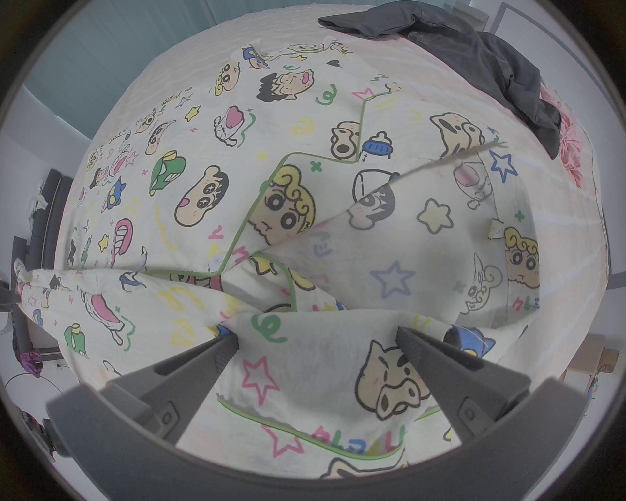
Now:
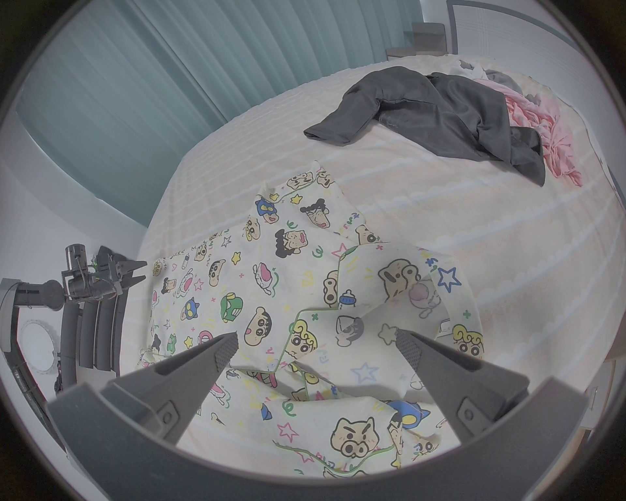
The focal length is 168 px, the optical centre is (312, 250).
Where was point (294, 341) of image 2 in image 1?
[271, 203]
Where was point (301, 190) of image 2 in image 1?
[305, 54]
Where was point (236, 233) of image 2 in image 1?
[201, 90]
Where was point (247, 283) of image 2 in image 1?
[201, 139]
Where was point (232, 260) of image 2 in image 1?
[185, 117]
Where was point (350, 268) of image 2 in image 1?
[383, 107]
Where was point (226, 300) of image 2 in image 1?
[161, 164]
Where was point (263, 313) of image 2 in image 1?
[216, 174]
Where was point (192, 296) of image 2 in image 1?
[119, 176]
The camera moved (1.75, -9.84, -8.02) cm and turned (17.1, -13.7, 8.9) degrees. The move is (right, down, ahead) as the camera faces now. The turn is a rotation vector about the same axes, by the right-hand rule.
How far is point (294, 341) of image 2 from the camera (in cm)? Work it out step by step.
Same point in image 1: (271, 203)
Lens distortion: too large to triangulate
Depth by eye ~ 17.5 cm
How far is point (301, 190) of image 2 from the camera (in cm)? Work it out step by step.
Same point in image 1: (305, 54)
Lens distortion: too large to triangulate
Depth by eye ~ 29.0 cm
